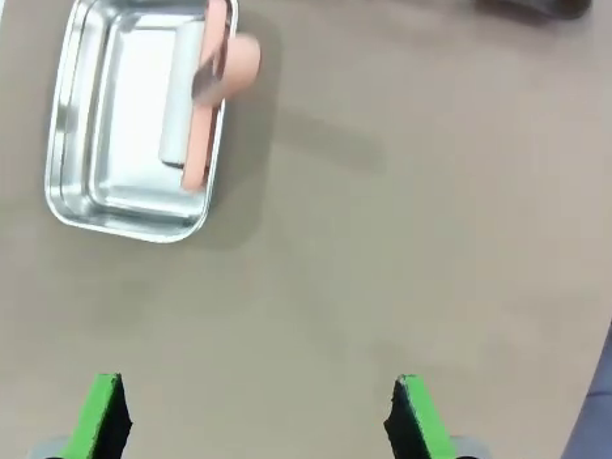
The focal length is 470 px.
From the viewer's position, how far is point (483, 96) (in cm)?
34.3

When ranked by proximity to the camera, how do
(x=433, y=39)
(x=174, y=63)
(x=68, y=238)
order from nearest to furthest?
(x=174, y=63) → (x=433, y=39) → (x=68, y=238)

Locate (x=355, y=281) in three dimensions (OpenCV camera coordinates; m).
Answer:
(0.038, 0.040, 0.363)

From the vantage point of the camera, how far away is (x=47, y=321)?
1.240 feet

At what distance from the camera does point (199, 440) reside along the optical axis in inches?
15.22

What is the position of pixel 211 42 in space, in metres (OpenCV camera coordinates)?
(-0.060, -0.124, 0.291)

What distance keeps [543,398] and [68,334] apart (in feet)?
1.415

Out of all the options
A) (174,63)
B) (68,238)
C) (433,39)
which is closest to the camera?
(174,63)

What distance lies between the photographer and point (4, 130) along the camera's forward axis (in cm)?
35.9

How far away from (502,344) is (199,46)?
0.327m

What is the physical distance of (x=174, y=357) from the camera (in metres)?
0.377

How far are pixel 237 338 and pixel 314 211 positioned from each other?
120 mm

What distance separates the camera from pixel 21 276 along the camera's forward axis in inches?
14.72

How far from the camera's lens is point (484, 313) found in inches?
14.26

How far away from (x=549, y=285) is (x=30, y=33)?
0.498 metres

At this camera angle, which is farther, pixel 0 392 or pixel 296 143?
pixel 0 392

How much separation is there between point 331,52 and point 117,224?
204 mm

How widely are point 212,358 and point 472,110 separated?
0.947 ft

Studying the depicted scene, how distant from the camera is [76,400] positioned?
1.269ft

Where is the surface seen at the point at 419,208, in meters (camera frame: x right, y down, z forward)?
(0.086, -0.017, 0.355)

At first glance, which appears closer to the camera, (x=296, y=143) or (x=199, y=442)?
(x=296, y=143)

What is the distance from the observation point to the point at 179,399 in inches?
15.03

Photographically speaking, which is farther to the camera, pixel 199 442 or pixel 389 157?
pixel 199 442
